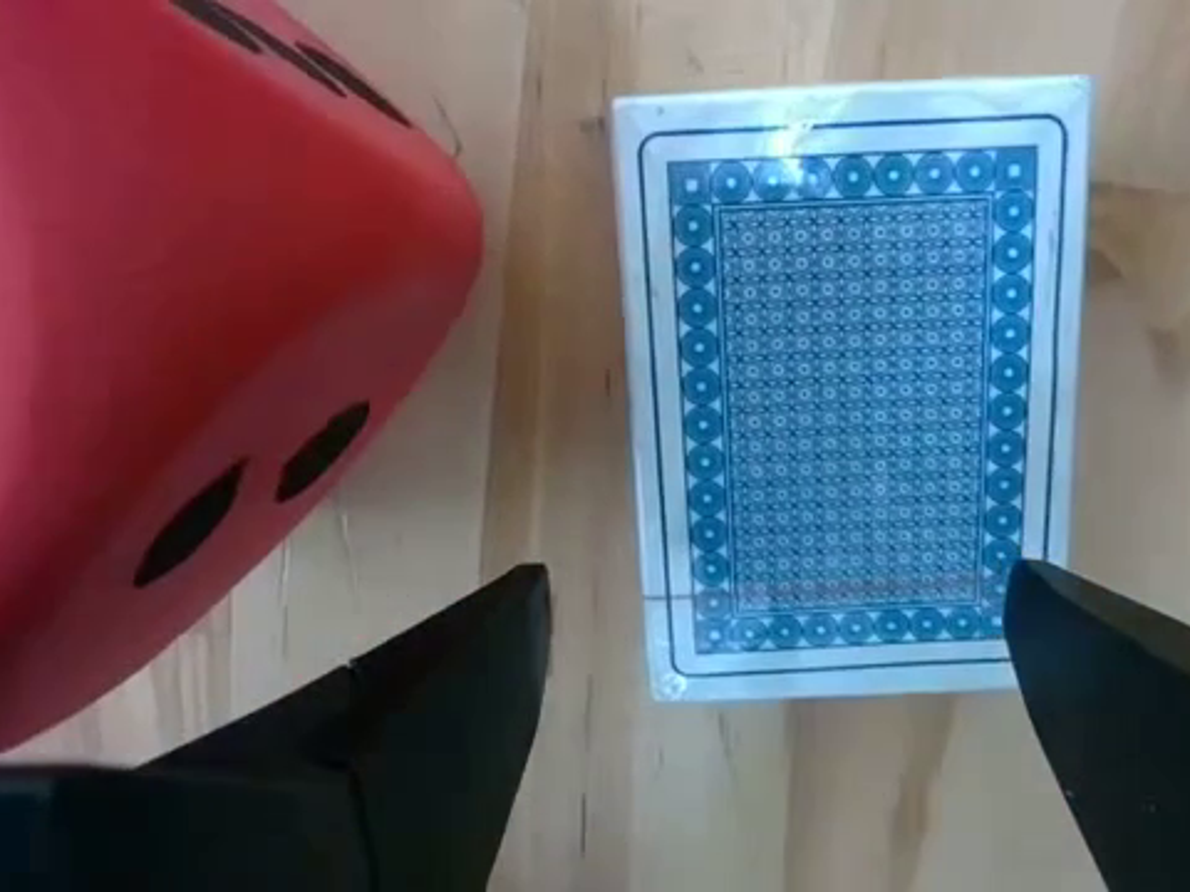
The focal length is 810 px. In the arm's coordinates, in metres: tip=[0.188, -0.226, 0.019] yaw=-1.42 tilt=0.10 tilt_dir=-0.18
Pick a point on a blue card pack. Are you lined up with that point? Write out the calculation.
Blue card pack: at (846, 385)
Where the gripper would land: (773, 553)
Gap right in the image: about 0.010 m
Gap up in the image: about 0.027 m
Image right, in the arm's axes = (cos(yaw), sin(yaw)) = (cos(-1.42), sin(-1.42)) = (0.150, -0.989)
Image up, in the arm's axes = (-sin(yaw), cos(yaw)) = (0.989, 0.150)
Move = gap right * image right + gap up * image up = 0.010 * (0.150, -0.989) + 0.027 * (0.989, 0.150) = (0.028, -0.006) m
Goal = tip + move = (0.188, -0.226) + (0.028, -0.006) = (0.216, -0.232) m
Length of the move = sqrt(0.028^2 + (-0.006)^2) = 0.029 m
Lined up (within 0.02 m)? 0.029 >= 0.02, so no
